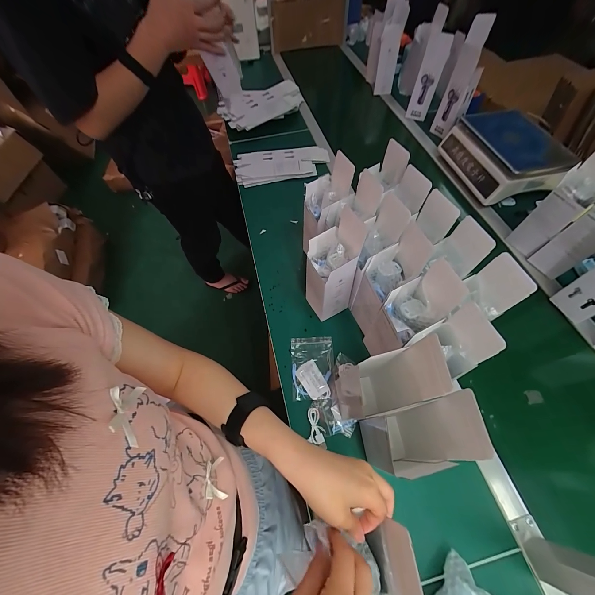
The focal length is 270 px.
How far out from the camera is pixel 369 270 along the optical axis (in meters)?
0.476

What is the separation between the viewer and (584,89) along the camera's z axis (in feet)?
3.577

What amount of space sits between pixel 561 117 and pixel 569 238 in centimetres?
103.7

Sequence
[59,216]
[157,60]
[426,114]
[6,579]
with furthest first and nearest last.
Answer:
[59,216] > [426,114] > [157,60] > [6,579]

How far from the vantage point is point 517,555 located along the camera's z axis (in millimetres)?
404

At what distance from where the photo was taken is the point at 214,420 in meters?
0.346

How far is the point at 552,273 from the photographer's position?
626mm

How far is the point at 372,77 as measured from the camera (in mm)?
1071

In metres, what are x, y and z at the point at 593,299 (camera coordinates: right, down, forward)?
(0.583, 0.004, 0.533)

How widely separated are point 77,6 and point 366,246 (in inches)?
27.01

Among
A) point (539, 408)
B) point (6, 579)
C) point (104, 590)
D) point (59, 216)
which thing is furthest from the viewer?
point (59, 216)

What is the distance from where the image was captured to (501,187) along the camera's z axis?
696 millimetres

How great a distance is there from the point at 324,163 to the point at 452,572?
3.140ft

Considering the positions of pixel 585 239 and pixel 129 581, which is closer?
pixel 129 581

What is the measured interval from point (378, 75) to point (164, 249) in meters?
1.508

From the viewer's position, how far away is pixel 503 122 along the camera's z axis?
2.423 ft

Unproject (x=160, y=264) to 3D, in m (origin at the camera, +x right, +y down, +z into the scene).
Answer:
(-0.921, -0.224, 1.814)

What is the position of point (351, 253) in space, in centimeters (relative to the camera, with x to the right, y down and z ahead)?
(9.5, -7.8, 47.6)

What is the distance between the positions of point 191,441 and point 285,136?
3.297 ft

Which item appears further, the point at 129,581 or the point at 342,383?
the point at 342,383

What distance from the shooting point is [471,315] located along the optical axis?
357mm

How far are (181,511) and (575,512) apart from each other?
95.8cm

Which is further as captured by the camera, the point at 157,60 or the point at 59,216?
the point at 59,216
